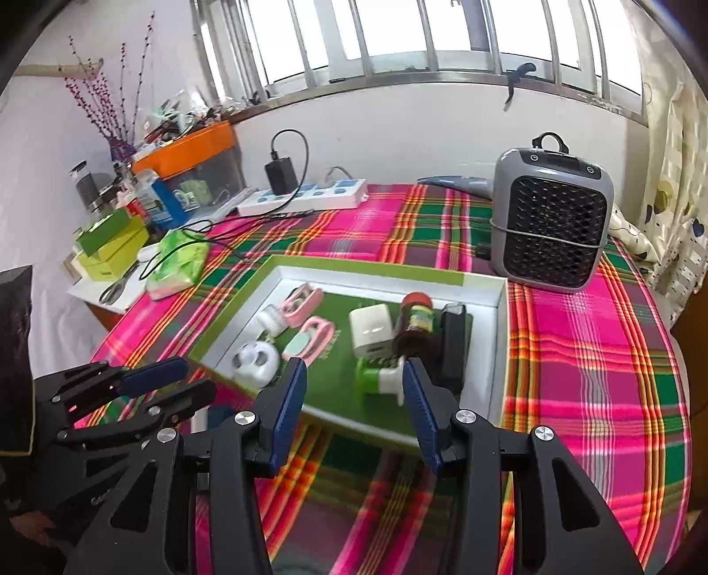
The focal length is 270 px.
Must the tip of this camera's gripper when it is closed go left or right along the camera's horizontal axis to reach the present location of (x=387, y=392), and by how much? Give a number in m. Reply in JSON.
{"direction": "right", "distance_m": 0.022}

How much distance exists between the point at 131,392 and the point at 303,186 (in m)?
0.457

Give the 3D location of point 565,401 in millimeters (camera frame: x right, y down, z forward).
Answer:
(159, 77, 145)

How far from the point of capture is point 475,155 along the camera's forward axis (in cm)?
48.6

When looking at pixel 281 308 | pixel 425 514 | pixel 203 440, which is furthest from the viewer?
pixel 281 308

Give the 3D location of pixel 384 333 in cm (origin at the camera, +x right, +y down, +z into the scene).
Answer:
(2.5, 2.7, 20.3)

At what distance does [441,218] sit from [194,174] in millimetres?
561

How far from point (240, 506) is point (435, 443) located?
5.7 cm

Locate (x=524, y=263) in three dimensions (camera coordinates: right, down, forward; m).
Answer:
(0.158, -0.031, 0.213)

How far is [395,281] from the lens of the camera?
248 mm

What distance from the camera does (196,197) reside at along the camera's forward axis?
1.856 ft

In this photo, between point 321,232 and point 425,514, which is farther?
point 321,232

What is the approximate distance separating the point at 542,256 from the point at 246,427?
0.248 m

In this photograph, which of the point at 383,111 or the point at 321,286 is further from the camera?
the point at 383,111

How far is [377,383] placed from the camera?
0.171 m

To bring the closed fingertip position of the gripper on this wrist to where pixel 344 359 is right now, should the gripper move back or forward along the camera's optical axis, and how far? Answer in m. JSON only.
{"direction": "forward", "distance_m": 0.088}

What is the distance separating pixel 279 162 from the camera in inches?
17.04

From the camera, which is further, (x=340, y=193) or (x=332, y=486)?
(x=340, y=193)

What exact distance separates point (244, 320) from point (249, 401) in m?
0.092

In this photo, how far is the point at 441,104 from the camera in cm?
43.7

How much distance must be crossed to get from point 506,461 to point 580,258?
209 mm

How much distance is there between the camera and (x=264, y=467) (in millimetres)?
64

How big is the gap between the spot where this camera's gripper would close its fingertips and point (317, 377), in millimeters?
89

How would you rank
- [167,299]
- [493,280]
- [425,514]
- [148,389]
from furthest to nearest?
[167,299], [493,280], [148,389], [425,514]

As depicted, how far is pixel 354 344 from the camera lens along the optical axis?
205mm

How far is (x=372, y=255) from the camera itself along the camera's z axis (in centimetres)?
31.0

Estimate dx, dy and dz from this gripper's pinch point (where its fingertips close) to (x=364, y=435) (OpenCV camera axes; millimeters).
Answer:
(6, 43, 13)
